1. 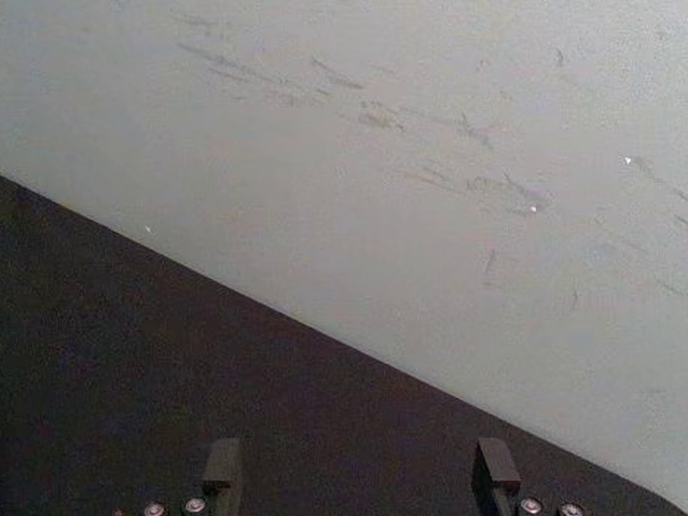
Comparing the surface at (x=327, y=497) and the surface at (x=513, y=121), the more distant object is the surface at (x=513, y=121).
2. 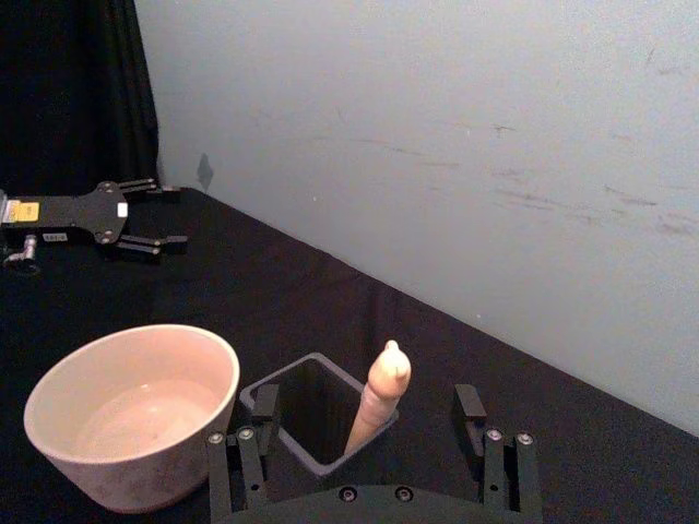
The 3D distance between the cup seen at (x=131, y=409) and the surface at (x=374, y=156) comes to 37 cm.
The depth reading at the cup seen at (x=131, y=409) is 33 cm.
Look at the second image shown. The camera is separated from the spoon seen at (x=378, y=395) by 19 cm.
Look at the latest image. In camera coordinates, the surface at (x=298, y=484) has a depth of 19 cm.
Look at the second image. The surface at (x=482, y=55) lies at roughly 40 cm from the camera.
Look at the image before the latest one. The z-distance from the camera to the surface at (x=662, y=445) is 42 cm.
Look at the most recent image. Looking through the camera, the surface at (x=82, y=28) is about 84 cm away.
